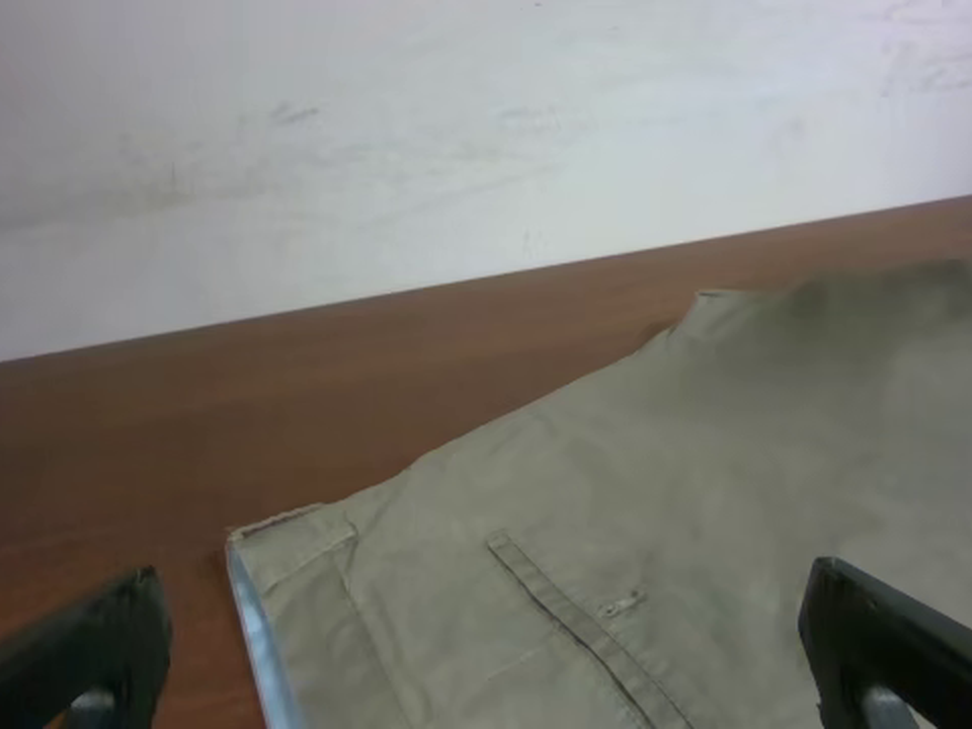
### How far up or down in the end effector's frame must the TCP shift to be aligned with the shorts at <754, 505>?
14.2 centimetres down

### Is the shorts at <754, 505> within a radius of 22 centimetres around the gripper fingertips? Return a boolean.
false

